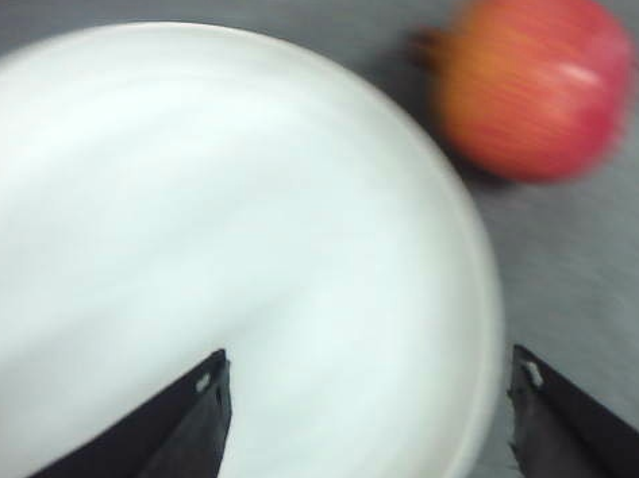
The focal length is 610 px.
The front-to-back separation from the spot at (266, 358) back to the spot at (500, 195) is 46mm.
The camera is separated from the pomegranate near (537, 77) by 213mm.
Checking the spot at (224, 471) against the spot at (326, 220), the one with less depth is the spot at (224, 471).
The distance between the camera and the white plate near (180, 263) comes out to 234mm.
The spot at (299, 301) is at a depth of 239mm.
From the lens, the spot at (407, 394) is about 234mm away.
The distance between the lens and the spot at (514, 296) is 262mm.
